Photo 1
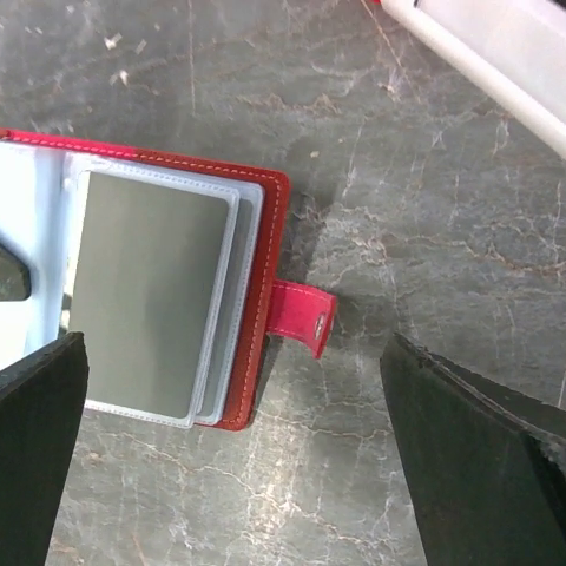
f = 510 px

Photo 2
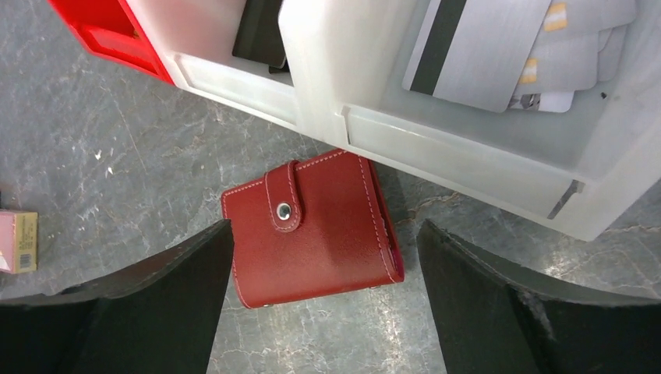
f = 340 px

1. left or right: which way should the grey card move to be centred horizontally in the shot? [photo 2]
left
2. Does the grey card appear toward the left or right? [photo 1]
left
